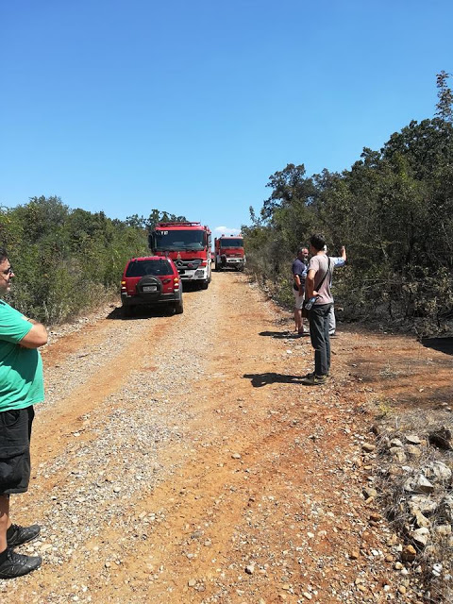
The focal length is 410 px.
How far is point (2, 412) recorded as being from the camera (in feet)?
7.66

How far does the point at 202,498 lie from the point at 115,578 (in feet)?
2.80

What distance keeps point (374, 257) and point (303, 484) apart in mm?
7306

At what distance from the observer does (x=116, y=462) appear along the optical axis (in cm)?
364

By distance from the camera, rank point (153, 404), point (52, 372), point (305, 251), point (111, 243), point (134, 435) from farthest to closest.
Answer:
point (111, 243), point (305, 251), point (52, 372), point (153, 404), point (134, 435)

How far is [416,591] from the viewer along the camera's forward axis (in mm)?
2248

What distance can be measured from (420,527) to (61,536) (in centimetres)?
234

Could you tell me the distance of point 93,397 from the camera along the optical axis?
5395mm

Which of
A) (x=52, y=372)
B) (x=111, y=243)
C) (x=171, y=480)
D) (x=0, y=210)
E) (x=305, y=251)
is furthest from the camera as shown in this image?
(x=111, y=243)

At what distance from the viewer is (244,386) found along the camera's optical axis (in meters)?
5.41

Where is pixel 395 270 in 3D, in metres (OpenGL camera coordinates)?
(3.88, 0.72, -9.33)

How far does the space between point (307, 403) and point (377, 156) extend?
34609 millimetres

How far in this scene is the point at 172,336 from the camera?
345 inches

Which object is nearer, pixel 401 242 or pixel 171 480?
pixel 171 480

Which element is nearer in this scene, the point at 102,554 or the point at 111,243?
the point at 102,554

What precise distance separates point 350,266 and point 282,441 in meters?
6.68

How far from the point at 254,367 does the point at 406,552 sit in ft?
12.7

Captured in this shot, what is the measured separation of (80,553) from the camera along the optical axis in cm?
259

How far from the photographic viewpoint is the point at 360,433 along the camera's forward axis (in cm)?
388

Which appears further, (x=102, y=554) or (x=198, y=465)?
(x=198, y=465)

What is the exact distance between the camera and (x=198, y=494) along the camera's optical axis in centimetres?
314

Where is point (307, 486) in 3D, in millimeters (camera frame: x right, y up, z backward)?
(623, -1424, -3146)

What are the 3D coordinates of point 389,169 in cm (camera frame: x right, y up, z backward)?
(413, 336, -1034)
